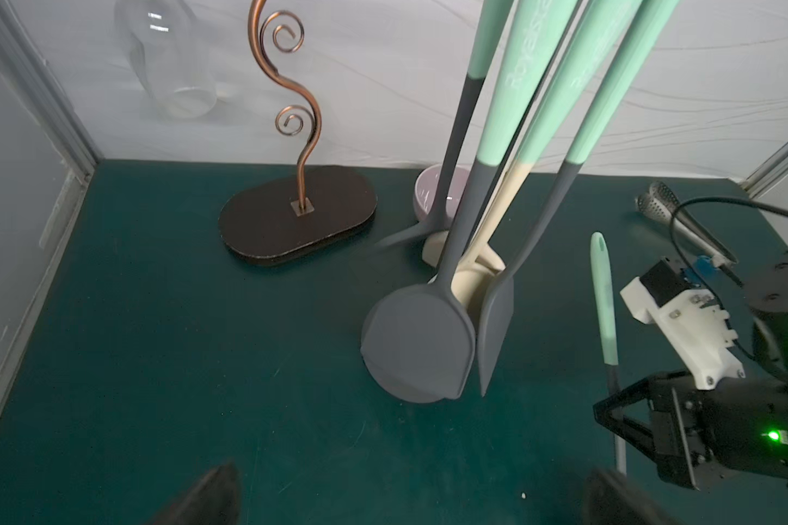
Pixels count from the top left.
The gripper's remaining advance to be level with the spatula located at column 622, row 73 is 11.3cm.
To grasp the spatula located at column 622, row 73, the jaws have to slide right.
